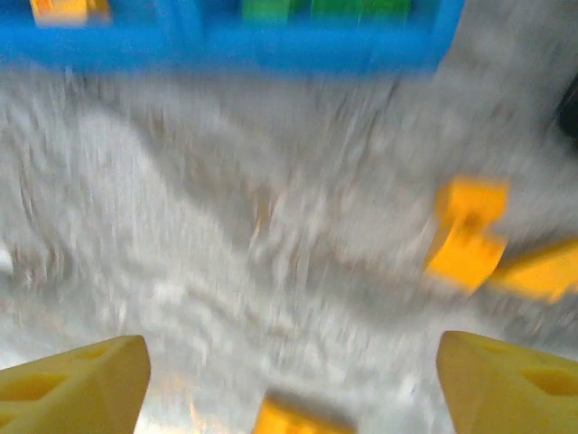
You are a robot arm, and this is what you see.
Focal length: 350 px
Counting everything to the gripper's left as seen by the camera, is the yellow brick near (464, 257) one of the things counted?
no
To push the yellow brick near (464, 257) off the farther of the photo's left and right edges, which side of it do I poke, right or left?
right
